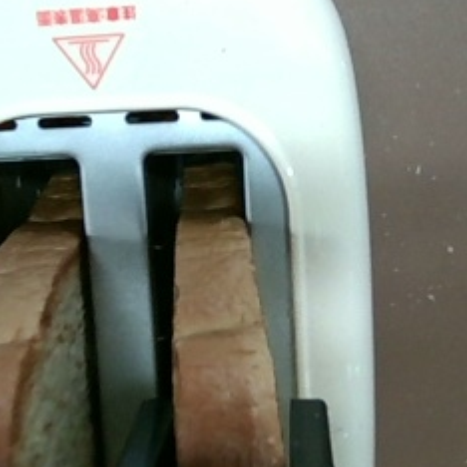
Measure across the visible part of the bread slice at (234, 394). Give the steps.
Actual span ≈ 1.7 cm
Endpoints: (174, 397), (273, 393)
Span in pixels = √((273 - 174)² + (397 - 393)²) = 99 px
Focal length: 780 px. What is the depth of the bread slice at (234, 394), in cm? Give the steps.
Distance = focal length × actual span / span in pixels = 780 × 1.7 / 99 = 13.4 cm
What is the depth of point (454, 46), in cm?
35.2
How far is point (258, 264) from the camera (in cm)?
19.6
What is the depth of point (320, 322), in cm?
19.6
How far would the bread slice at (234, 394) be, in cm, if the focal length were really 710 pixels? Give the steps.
Distance = focal length × actual span / span in pixels = 710 × 1.7 / 99 = 12.2 cm
